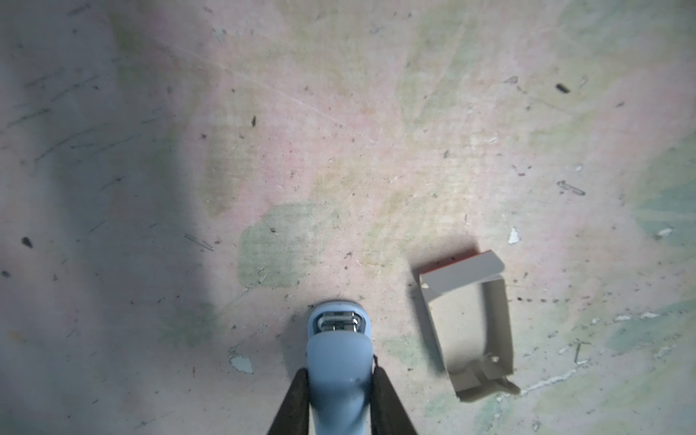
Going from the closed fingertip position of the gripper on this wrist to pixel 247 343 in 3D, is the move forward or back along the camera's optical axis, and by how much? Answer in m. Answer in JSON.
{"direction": "forward", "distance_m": 0.025}

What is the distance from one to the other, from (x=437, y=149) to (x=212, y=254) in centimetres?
9.8

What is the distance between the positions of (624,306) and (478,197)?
0.305 ft

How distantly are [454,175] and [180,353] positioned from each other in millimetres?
146

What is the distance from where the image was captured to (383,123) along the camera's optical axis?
0.086 m

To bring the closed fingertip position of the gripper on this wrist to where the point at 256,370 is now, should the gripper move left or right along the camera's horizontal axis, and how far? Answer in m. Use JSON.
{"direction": "left", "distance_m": 0.041}

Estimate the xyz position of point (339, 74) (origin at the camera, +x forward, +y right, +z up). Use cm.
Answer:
(8.1, 0.0, 5.0)

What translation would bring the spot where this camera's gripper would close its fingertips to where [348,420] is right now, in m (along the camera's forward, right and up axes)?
(-0.010, 0.004, -0.008)

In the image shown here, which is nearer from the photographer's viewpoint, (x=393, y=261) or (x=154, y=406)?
(x=393, y=261)

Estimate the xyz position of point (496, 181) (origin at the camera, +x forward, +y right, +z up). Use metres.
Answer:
(0.094, 0.060, 0.020)

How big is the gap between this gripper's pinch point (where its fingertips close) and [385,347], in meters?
0.036

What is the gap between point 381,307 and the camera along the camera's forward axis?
11.3 cm

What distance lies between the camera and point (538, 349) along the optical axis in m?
0.123

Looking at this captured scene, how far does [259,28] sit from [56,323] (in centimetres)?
15.0

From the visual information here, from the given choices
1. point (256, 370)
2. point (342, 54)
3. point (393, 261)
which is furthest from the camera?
point (256, 370)

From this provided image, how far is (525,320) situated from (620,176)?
6.6 centimetres

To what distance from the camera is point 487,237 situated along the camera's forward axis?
10.2 centimetres

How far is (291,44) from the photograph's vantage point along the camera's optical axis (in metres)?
0.078

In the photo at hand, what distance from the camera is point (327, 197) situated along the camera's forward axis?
0.313 ft

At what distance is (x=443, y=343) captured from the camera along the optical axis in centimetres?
12.1

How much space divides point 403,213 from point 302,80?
0.189 feet

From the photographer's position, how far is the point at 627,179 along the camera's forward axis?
9.4 cm

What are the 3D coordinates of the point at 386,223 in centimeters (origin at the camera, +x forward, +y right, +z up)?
(9.9, 1.9, 0.5)

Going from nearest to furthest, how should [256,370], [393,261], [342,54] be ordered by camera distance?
1. [342,54]
2. [393,261]
3. [256,370]

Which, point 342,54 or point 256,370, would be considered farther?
point 256,370

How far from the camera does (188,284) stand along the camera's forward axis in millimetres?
108

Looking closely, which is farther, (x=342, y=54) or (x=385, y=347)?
(x=385, y=347)
